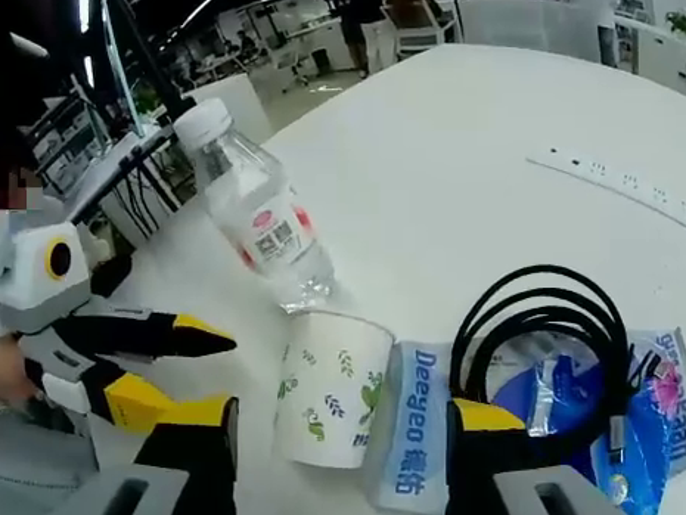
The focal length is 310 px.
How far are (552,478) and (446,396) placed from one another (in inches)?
4.93

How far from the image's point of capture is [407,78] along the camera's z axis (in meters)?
0.588

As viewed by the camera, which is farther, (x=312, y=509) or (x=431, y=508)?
(x=312, y=509)

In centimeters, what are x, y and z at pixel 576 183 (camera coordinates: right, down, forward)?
(24.5, -7.9, 25.4)

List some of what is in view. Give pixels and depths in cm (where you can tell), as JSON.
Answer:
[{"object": "packet", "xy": [561, 416], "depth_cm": 12.3}, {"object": "coiled black cable", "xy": [545, 335]}, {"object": "cup", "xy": [325, 388], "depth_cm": 14.6}, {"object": "white power strip", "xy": [627, 183]}, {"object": "bottle", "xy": [273, 232], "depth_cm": 18.9}]

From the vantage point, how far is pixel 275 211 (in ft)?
0.604

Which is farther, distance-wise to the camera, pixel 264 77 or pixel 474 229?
pixel 264 77

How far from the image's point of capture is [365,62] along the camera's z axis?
298.5cm

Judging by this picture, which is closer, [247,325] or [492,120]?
[247,325]

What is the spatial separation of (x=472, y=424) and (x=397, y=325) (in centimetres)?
13.9

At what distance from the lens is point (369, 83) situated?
632 mm

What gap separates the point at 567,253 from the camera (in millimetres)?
210

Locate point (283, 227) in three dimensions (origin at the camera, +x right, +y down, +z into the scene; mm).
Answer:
(-37, -19, 192)

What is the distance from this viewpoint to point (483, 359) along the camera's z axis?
0.163 m

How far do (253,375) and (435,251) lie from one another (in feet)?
0.600

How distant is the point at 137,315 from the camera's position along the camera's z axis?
0.192m

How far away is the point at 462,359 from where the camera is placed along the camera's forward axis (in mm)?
173

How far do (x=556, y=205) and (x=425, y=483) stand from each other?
0.260 meters
